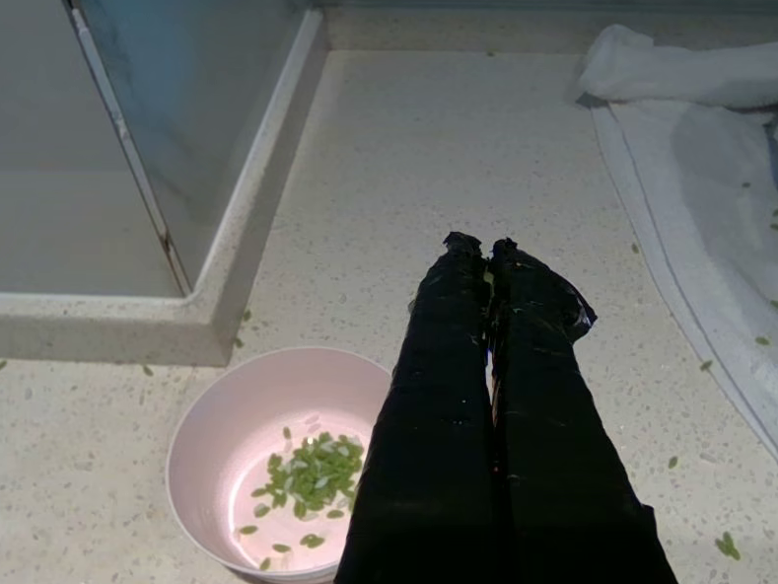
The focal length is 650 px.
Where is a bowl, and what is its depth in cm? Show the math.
Pixel: (310, 391)
Opposite edges: (235, 571), (299, 348)
Size in pixels = √((299 − 235)² + (571 − 348)²) = 232 px
Actual size ≈ 11.1 cm
Distance from the camera = focal length × actual size / size in pixels = 650 × 11.1 / 232 = 31.1 cm
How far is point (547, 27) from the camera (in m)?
0.63
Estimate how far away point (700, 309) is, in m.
0.41
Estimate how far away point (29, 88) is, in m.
0.27
